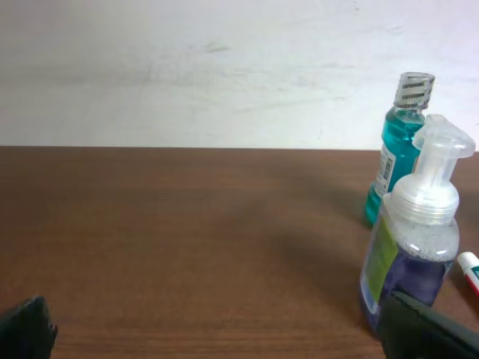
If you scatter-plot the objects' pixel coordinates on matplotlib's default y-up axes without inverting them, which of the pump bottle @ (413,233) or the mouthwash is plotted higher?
the pump bottle
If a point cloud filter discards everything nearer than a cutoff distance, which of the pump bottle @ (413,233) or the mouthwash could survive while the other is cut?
the mouthwash
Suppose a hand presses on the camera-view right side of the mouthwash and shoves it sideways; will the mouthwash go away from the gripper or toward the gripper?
toward the gripper
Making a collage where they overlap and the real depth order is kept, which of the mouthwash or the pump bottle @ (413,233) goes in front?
the pump bottle
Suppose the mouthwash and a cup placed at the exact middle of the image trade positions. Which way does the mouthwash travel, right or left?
left
